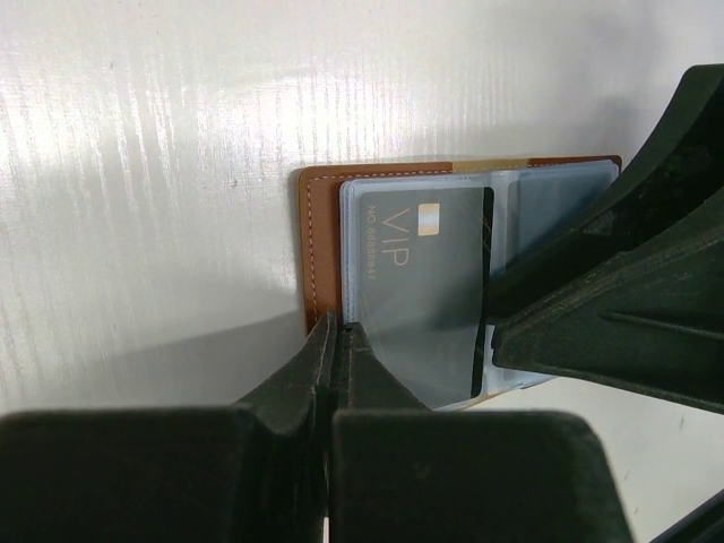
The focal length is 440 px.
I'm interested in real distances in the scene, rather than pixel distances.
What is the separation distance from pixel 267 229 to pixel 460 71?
93 millimetres

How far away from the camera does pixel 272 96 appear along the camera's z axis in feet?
0.434

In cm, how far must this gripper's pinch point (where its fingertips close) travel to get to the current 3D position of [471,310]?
5.5

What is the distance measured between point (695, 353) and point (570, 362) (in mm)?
36

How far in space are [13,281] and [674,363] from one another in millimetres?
190

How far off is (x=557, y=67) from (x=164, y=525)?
0.211 metres

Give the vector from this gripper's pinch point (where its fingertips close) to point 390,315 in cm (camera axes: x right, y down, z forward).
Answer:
(1.6, -0.5, 1.1)

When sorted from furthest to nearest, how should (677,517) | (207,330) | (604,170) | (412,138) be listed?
(677,517) → (604,170) → (412,138) → (207,330)

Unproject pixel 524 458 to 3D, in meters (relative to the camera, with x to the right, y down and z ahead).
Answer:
(0.011, 0.013, 0.031)

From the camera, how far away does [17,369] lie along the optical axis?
113 mm

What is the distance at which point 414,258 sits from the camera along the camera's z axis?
15.8 cm

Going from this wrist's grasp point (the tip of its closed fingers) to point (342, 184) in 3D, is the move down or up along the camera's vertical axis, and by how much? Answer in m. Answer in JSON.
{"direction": "up", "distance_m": 0.048}

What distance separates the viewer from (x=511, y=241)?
0.174m

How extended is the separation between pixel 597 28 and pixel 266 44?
152 mm

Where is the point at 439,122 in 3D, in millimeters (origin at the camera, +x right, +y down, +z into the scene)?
(27, -57, 162)

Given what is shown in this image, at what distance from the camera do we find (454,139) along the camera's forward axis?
0.167 m

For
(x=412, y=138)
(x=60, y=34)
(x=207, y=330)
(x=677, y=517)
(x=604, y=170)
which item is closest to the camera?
(x=60, y=34)

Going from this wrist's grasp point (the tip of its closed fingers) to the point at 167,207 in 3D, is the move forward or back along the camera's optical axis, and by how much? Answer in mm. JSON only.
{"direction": "back", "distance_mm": 25}

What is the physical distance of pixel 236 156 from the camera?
13.0 cm

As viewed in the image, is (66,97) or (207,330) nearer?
(66,97)

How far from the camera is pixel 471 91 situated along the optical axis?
16.7 cm

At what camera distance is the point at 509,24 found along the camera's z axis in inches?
6.69

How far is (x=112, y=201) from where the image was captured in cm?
11.7

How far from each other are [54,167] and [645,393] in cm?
18.0

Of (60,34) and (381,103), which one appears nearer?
(60,34)

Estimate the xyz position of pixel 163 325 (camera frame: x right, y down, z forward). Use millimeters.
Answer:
(-59, 14, 129)

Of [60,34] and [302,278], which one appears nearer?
[60,34]
